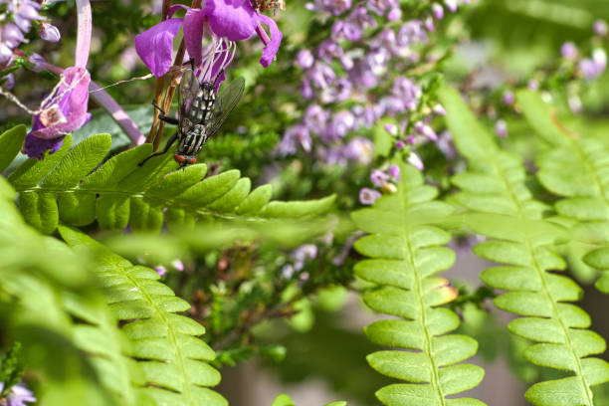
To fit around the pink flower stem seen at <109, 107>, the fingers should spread 0.2 cm.
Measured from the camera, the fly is 10.6 cm away.
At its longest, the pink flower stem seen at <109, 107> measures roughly 1.8 cm.
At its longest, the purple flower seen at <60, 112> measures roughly 1.3 cm.
